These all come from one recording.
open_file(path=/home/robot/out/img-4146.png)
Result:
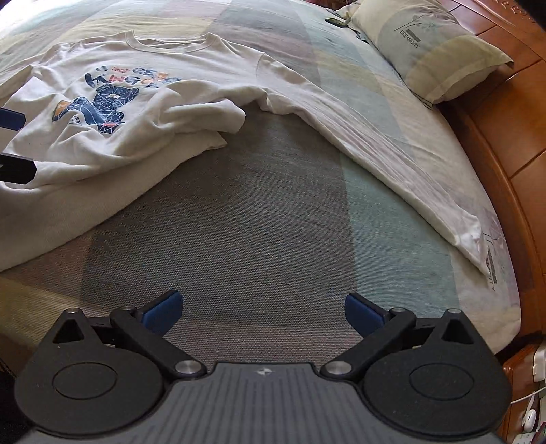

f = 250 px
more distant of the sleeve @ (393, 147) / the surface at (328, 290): The sleeve @ (393, 147)
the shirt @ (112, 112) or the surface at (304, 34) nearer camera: The shirt @ (112, 112)
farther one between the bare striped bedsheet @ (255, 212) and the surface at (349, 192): The surface at (349, 192)
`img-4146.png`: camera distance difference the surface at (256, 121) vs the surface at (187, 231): 3 inches
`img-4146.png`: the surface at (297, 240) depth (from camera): 9 inches
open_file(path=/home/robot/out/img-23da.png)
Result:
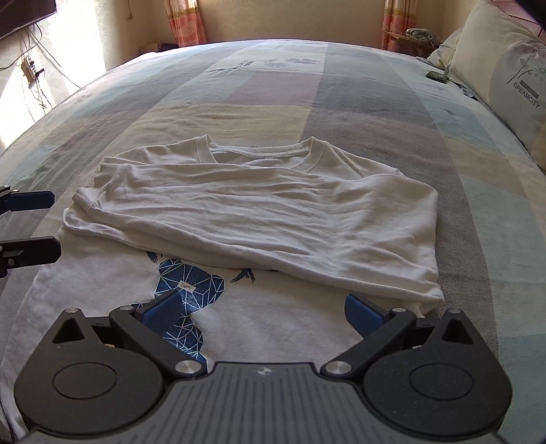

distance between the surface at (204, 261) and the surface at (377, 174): 8 inches
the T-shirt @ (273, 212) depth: 10 inches
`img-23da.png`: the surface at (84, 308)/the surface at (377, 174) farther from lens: The surface at (377, 174)
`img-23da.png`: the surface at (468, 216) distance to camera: 9 inches
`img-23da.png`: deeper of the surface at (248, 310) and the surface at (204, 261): The surface at (204, 261)
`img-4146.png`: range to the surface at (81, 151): 6 inches
